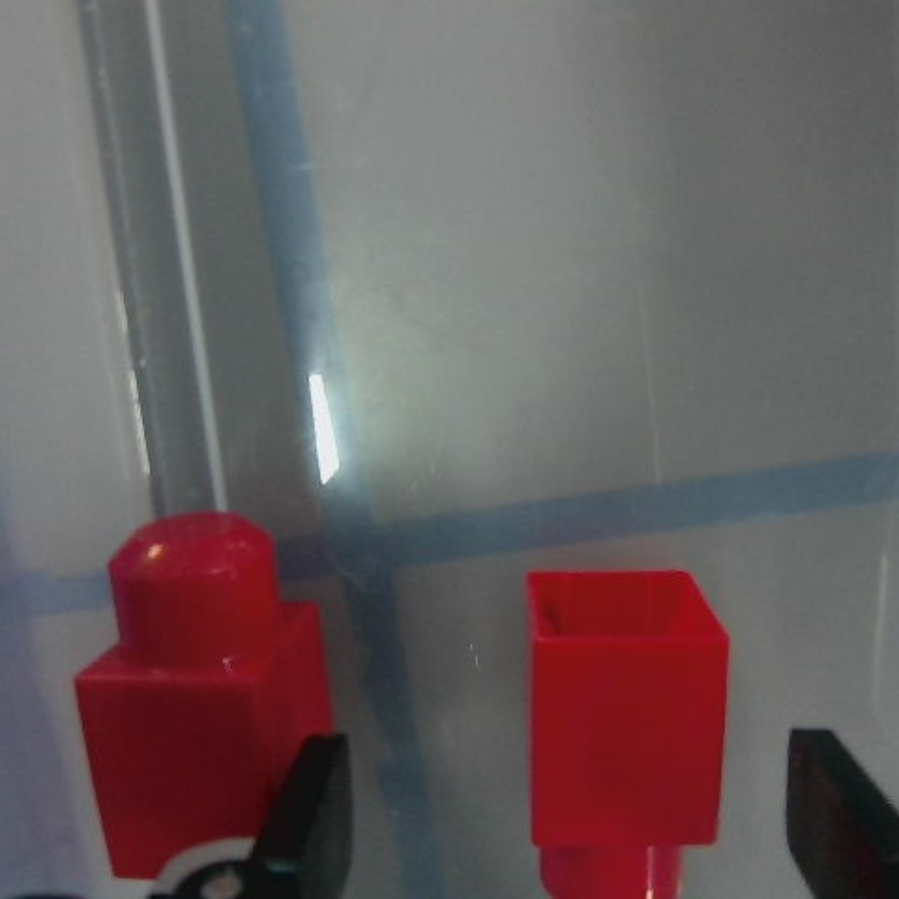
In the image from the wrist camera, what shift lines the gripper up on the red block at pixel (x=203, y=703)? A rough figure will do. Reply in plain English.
The gripper is lined up with the red block at pixel (x=203, y=703) once it moves 0.06 m to the left and 0.02 m up.
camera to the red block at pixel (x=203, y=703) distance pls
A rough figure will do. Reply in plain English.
The depth of the red block at pixel (x=203, y=703) is 0.14 m.
